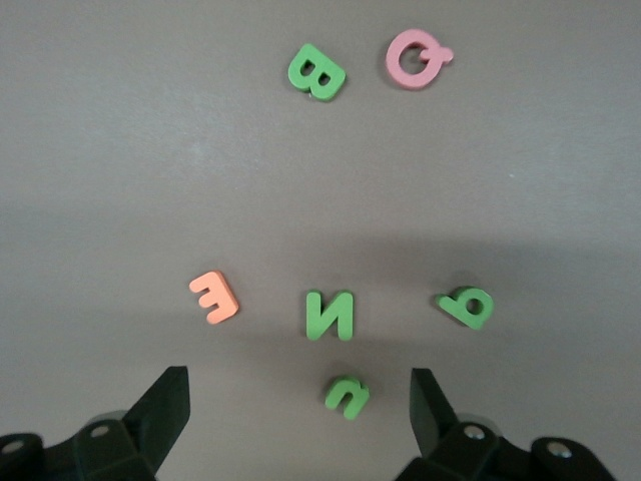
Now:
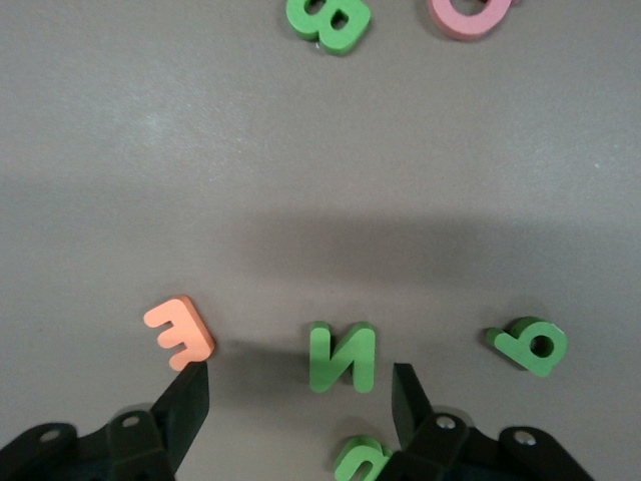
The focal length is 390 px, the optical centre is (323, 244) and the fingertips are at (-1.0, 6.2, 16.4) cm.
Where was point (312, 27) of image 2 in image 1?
[306, 84]
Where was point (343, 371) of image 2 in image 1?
[330, 324]
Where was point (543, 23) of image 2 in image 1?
[466, 77]
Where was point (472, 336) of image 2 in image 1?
[424, 299]
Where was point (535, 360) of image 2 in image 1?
[470, 316]
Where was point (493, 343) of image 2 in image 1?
[438, 303]
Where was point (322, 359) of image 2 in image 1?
[315, 316]
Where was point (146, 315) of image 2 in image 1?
[191, 283]
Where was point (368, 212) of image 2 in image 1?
[347, 210]
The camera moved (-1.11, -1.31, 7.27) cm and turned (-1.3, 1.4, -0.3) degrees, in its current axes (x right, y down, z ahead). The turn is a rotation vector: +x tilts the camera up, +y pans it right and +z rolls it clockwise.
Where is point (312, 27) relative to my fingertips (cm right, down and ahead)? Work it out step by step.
Same point in image 1: (306, 84)
Lens distortion: small
Corrected for the turn = (306, 84) rotated by (1.3, -1.4, 0.3) degrees = (297, 73)
Disparity in y = 73 - 27 = 46 px
Pixels from centre = 73 - 244 = -171 px
Depth = (focal length * move down - pixels from centre * move ahead) / disparity = (390 * (-1.31) - (-171) * 7.27) / 46 = (-510.9 - (-1243.17)) / 46 = 732.27 / 46 = 15.9 cm
Right of the camera = (x - centre x) * depth / focal length = (312 - 323) * 15.9 / 390 = -0.4 cm
Down from the camera = (y - centre y) * depth / focal length = (27 - 244) * 15.9 / 390 = -8.8 cm
Offset = (right, down, depth) - fingertips = (-0.4, -8.8, 15.9) - (-1.0, 6.2, 16.4) = (0.6, -15.0, -0.5) cm
Is that point where the fingertips would close? no
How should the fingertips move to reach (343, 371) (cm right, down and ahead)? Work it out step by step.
Same point in image 1: (330, 324)
Lens distortion: small
Corrected for the turn = (330, 324) rotated by (1.3, -1.4, 0.3) degrees = (320, 315)
Disparity in y = 315 - 371 = -56 px
Pixels from centre = 315 - 244 = 71 px
Depth = (focal length * move down - pixels from centre * move ahead) / disparity = (390 * (-1.31) - 71 * 7.27) / (-56) = (-510.9 - 516.17) / (-56) = -1027.07 / (-56) = 18.3 cm
Right of the camera = (x - centre x) * depth / focal length = (343 - 323) * 18.3 / 390 = 0.9 cm
Down from the camera = (y - centre y) * depth / focal length = (371 - 244) * 18.3 / 390 = 6.0 cm
Offset = (right, down, depth) - fingertips = (0.9, 6.0, 18.3) - (-1.0, 6.2, 16.4) = (1.9, -0.2, 1.9) cm
Is that point where the fingertips would close? no
